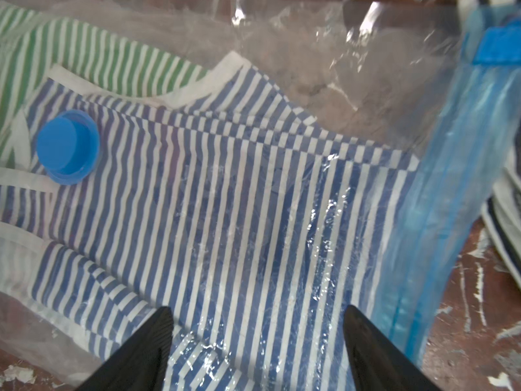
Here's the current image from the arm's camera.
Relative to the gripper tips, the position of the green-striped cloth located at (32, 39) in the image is higher.
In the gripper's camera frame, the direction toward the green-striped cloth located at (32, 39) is up.
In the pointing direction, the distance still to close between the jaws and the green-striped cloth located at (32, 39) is 6.8 in.
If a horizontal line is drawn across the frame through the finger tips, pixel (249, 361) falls below it.
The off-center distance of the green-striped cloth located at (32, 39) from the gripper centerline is 7.9 in left.
